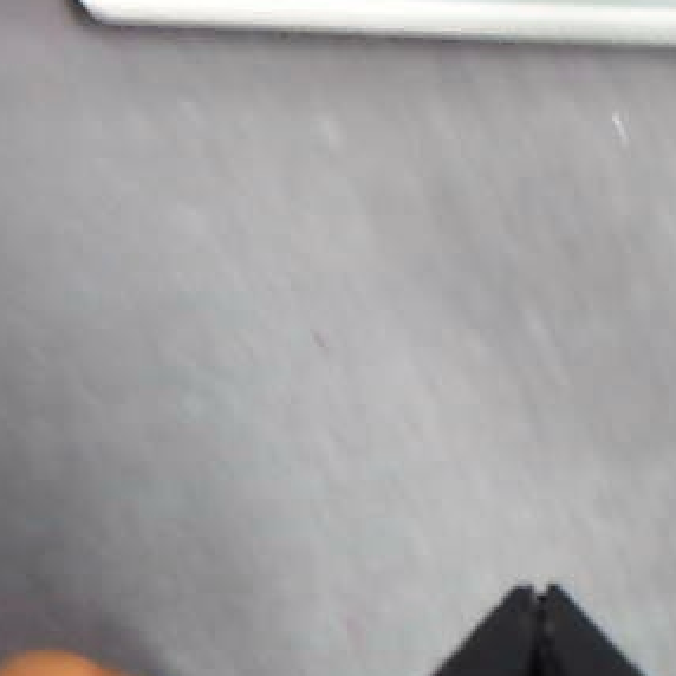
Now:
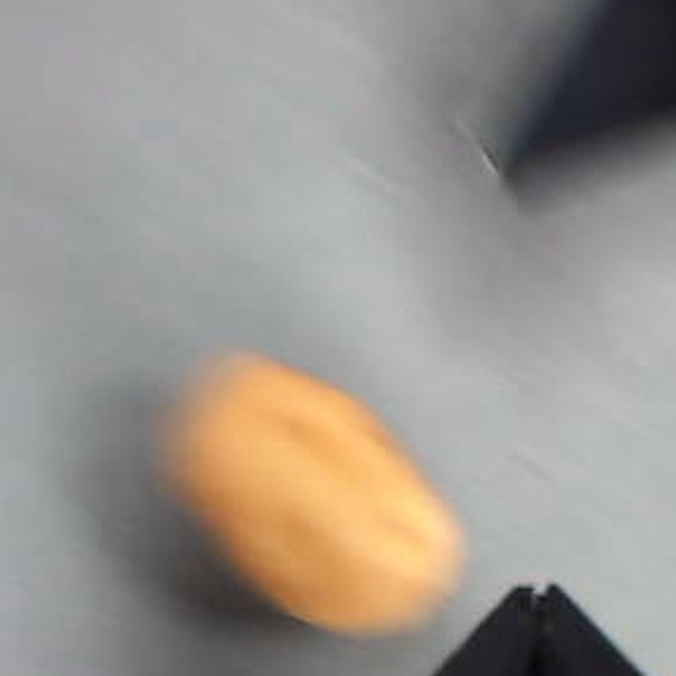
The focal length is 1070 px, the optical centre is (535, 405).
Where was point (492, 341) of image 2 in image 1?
[326, 574]
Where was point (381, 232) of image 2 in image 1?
[206, 441]
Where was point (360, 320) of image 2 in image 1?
[175, 549]
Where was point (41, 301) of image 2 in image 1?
out of view
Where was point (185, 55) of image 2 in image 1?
out of view
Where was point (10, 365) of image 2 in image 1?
out of view
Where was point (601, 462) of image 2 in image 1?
out of view
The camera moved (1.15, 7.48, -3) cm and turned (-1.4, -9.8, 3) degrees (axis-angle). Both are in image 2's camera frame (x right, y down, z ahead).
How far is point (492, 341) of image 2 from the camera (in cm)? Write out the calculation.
Match in image 1: (326, 574)
Lens distortion: small
With the camera's turn undone = (326, 574) rotated by (1.4, 9.8, -3) degrees = (520, 550)
Parallax in y = 550 - 341 = 209 px
Pixels from centre = 550 - 405 = 145 px
Depth = (focal length * move down - pixels from centre * move ahead) / parallax = (1070 * 7.48 - 145 * (-3)) / 209 = (8003.6 - (-435)) / 209 = 8438.6 / 209 = 40.4 cm
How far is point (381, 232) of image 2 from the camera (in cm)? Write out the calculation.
Match in image 1: (206, 441)
Lens distortion: small
With the camera's turn undone = (206, 441) rotated by (1.4, 9.8, -3) degrees = (400, 426)
Parallax in y = 426 - 232 = 194 px
Pixels from centre = 426 - 405 = 21 px
Depth = (focal length * move down - pixels from centre * move ahead) / parallax = (1070 * 7.48 - 21 * (-3)) / 194 = (8003.6 - (-63)) / 194 = 8066.6 / 194 = 41.6 cm
